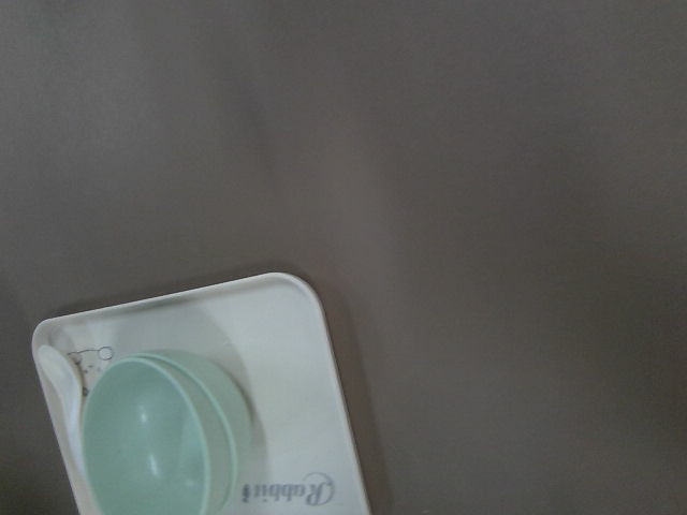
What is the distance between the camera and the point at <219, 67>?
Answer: around 0.353m
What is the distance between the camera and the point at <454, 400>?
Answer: around 0.327m
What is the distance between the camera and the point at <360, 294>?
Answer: around 0.340m
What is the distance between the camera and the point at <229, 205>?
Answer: around 0.369m
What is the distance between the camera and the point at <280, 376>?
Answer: around 0.374m
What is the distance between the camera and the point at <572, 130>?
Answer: around 0.276m
